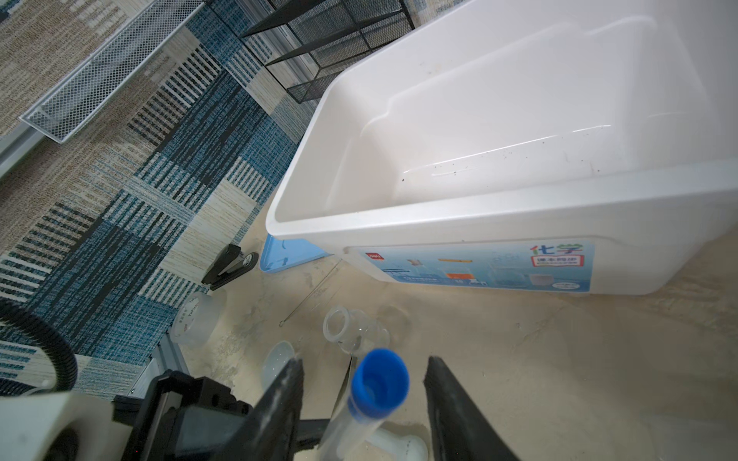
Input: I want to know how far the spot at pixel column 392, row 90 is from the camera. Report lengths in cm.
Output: 33 cm
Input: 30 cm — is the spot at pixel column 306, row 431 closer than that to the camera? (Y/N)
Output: Y
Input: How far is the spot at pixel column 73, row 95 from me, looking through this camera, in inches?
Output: 18 in
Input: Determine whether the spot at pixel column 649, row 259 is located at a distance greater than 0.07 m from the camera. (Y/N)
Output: Y
